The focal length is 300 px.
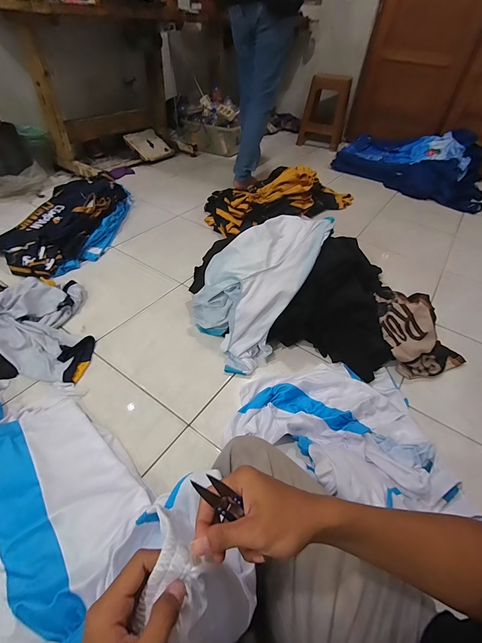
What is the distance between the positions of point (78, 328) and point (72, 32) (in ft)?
5.465

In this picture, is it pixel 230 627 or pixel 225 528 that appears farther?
pixel 230 627

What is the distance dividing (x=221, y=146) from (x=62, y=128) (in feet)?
3.283

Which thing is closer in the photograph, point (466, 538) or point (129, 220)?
point (466, 538)

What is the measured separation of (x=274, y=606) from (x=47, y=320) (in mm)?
875

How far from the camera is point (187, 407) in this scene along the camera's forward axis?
0.751 metres

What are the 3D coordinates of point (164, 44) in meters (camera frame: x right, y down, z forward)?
(-0.439, -1.593, 1.701)

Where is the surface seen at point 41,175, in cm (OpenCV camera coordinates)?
(-102.4, -74.7, 151.8)

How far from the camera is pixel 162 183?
1689 millimetres

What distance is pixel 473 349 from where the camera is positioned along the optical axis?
0.927 metres

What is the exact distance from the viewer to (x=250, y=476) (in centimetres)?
30.1

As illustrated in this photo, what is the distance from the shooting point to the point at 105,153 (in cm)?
189.6

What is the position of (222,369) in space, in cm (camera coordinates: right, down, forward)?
(-5.3, 13.6, 84.0)

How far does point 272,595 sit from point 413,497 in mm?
354

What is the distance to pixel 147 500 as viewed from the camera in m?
0.551

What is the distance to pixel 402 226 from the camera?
1556mm

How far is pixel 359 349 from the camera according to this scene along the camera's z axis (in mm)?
868

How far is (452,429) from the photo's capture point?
0.746 metres

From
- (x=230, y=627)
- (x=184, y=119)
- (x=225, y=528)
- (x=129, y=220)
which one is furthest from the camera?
(x=184, y=119)

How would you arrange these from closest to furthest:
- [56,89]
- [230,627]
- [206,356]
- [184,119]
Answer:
[230,627], [206,356], [56,89], [184,119]

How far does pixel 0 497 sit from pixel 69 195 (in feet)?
4.320

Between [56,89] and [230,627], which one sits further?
[56,89]

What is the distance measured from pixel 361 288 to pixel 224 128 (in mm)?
1699
